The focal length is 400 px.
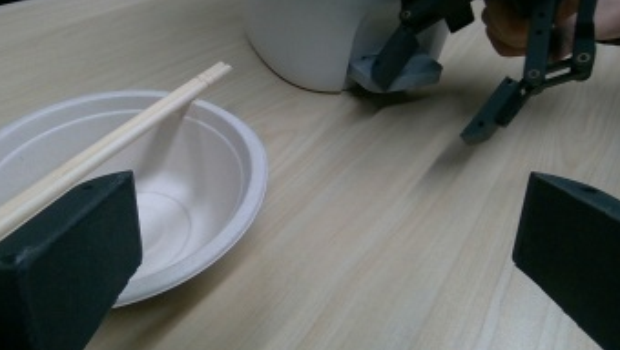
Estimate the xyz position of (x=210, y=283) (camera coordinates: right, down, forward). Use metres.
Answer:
(-0.047, 0.051, 0.187)

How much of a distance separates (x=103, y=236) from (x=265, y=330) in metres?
0.116

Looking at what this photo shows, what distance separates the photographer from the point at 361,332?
178mm

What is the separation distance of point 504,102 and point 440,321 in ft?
0.399

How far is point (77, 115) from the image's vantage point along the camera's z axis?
0.671ft

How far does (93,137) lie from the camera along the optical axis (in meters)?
0.211

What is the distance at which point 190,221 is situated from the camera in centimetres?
21.1

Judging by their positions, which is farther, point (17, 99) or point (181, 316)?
point (17, 99)

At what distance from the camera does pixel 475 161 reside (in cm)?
27.7

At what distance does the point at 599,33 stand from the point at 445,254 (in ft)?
0.575

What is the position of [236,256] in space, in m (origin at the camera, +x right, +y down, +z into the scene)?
(-0.037, 0.041, 0.199)

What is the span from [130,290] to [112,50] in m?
0.285

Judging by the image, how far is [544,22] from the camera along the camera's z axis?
213mm

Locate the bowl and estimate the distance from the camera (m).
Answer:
(174, 214), 0.214 m

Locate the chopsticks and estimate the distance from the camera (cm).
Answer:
[88,157], 16.5 cm

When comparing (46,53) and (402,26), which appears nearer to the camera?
(402,26)

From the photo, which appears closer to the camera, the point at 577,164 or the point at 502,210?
the point at 502,210

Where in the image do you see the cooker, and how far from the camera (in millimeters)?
[316, 2], 288 millimeters

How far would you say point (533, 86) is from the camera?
8.56 inches

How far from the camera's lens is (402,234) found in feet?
0.727
